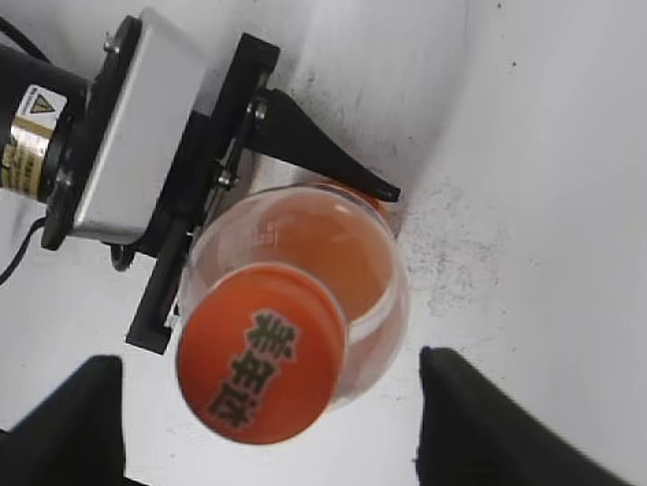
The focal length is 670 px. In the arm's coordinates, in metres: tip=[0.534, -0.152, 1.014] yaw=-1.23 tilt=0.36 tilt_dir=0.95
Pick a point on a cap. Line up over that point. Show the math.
Cap: pixel (259, 352)
Going straight down, the gripper lands at: (271, 405)
Offset right in the image ≈ -0.001 m
Offset up in the image ≈ 0.011 m
Image right, in the arm's axes = (cos(yaw), sin(yaw)) = (cos(-1.23), sin(-1.23)) = (0.334, -0.942)
Image up, in the arm's axes = (-sin(yaw), cos(yaw)) = (0.942, 0.334)
Move = offset right · image right + offset up · image up = -0.001 · (0.334, -0.942) + 0.011 · (0.942, 0.334) = (0.010, 0.005) m
Goal = tip + move = (0.534, -0.152) + (0.010, 0.005) = (0.544, -0.147) m
Length of the move = √(0.010² + 0.005²) = 0.011 m
Lined up to begin with (within 0.02 m)? 0.011 < 0.02, so yes
